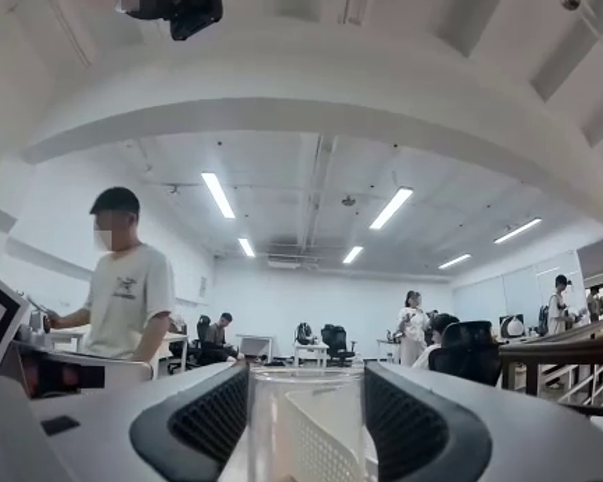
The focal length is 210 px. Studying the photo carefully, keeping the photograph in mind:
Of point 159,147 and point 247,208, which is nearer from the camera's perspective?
point 159,147

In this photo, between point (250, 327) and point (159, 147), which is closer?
point (159, 147)

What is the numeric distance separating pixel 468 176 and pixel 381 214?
189.8cm

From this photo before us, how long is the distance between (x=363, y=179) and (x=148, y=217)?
3.98 meters

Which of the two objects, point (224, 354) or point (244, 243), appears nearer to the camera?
point (224, 354)

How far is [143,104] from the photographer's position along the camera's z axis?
949 millimetres

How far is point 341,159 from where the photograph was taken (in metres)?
3.28

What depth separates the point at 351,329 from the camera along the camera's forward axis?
18.701ft

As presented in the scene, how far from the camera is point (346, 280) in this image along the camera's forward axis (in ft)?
20.20

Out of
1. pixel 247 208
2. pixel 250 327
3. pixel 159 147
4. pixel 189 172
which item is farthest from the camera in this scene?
pixel 250 327

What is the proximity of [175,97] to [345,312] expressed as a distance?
6005 millimetres

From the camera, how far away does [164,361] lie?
373.3 cm

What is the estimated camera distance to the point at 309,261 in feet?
20.14

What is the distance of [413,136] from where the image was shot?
1.07 meters

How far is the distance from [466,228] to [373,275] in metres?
2.98

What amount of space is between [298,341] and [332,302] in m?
2.44

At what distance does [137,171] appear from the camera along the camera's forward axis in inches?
117.41

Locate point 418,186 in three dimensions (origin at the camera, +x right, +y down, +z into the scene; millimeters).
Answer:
(2188, -1060, 3675)

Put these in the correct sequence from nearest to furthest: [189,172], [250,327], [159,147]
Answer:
[159,147]
[189,172]
[250,327]

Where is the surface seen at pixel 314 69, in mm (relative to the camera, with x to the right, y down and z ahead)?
(71, -1006, 1070)

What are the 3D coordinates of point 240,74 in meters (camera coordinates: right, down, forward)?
(-0.341, -0.941, 1.025)

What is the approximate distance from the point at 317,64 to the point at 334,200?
10.758 ft

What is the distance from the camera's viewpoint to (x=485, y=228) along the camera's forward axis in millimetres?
4676
